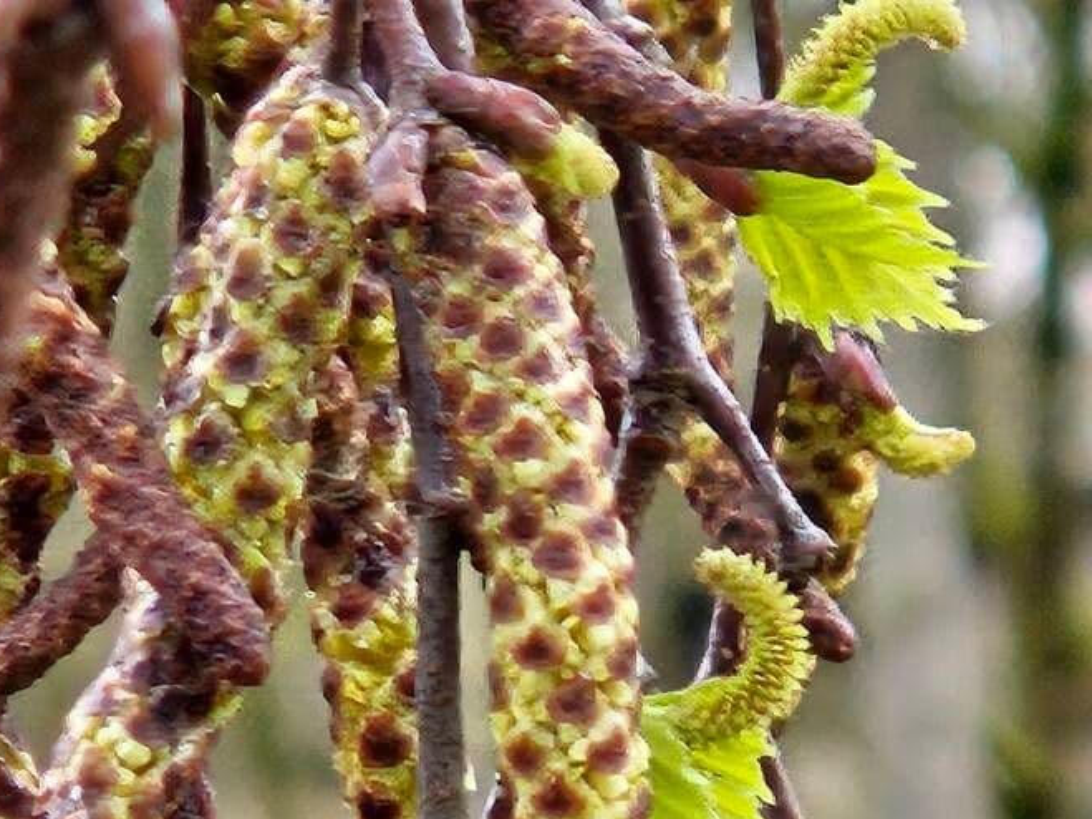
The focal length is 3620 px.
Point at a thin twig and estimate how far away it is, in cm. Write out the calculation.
Location: (685, 347)
Opposite edges: (602, 138), (794, 566)
Size in pixels = √((794 − 602)² + (566 − 138)²) = 469 px
Physical size ≈ 2.8 cm
Distance from the camera = focal length × physical size ÷ size in pixels = 3620 × 2.8 ÷ 469 = 21.6 cm
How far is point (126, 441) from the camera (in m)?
0.175
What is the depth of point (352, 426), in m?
0.198
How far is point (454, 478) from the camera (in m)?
0.180
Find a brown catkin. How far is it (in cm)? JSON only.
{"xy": [375, 682], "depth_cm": 20.1}
